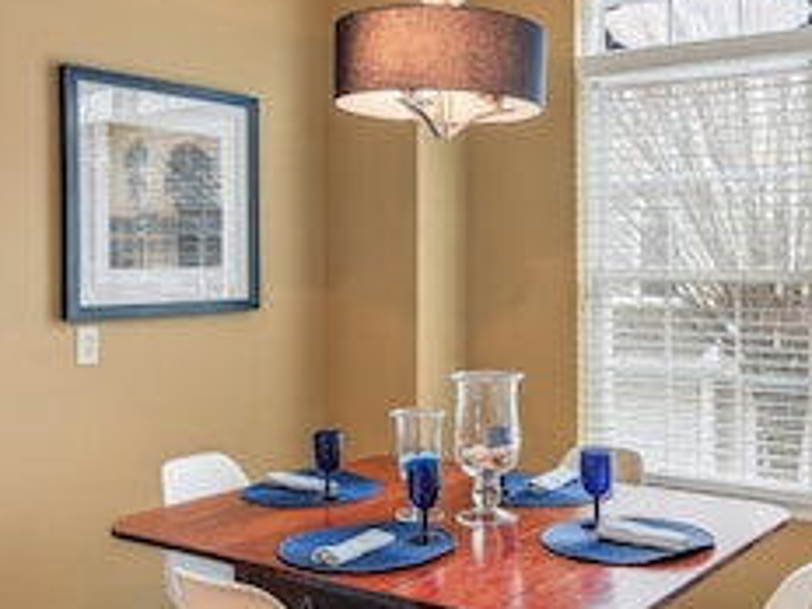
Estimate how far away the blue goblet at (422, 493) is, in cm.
222.9
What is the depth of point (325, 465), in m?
2.568
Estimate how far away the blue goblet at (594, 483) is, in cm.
229.9
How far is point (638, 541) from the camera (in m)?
2.174
